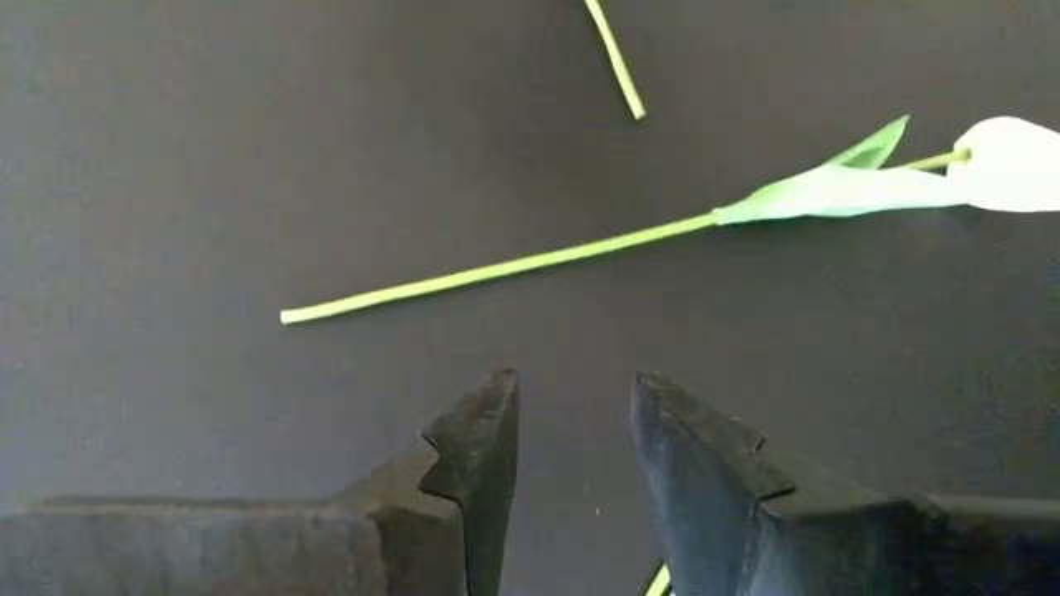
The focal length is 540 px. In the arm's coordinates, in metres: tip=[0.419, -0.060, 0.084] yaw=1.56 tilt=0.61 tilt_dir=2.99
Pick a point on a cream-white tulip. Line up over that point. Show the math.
Cream-white tulip: at (1012, 163)
Where the gripper would land: (536, 417)
Error right in the image ≈ 0.198 m
Error up in the image ≈ 0.104 m
Image right, in the arm's axes = (cos(yaw), sin(yaw)) = (cos(1.56), sin(1.56)) = (0.011, 1.000)
Image up, in the arm's axes = (-sin(yaw), cos(yaw)) = (-1.000, 0.011)
Move = error right · image right + error up · image up = 0.198 · (0.011, 1.000) + 0.104 · (-1.000, 0.011) = (-0.102, 0.199) m
Target = tip + move = (0.419, -0.060) + (-0.102, 0.199) = (0.317, 0.139) m
Distance to move = √((-0.102)² + 0.199²) = 0.224 m
Lined up to begin with (within 0.02 m)? 0.224 ≥ 0.02, so no
